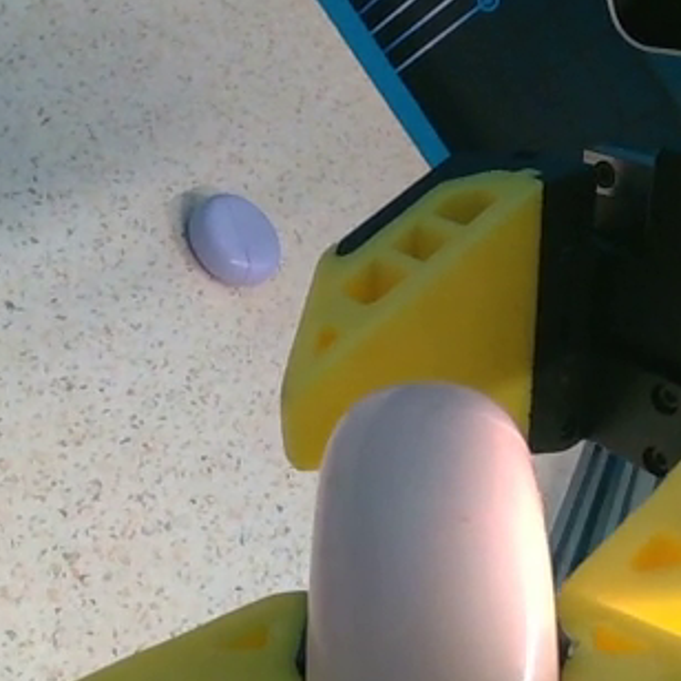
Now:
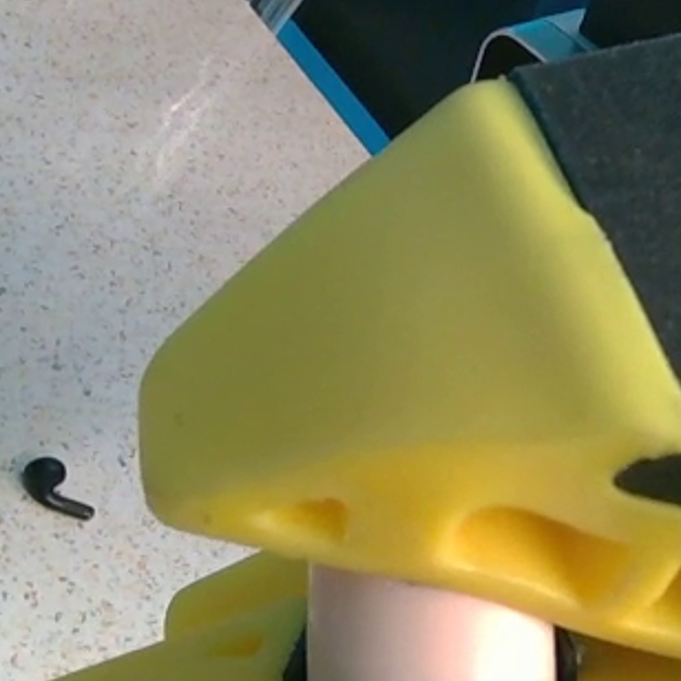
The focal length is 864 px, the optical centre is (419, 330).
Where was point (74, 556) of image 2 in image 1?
out of view
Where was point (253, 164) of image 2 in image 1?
out of view
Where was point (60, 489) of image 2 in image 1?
out of view
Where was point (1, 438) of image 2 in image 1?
out of view
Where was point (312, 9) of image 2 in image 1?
out of view
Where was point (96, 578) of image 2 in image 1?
out of view
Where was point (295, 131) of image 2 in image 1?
out of view
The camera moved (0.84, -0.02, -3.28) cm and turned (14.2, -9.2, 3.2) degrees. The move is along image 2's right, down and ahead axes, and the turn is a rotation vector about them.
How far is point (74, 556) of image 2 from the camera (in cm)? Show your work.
Match in image 1: out of view, so can't triangulate
Estimated depth ≈ 33.5 cm
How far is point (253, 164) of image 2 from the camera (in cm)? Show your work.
Match in image 1: out of view, so can't triangulate
Estimated depth ≈ 60.0 cm
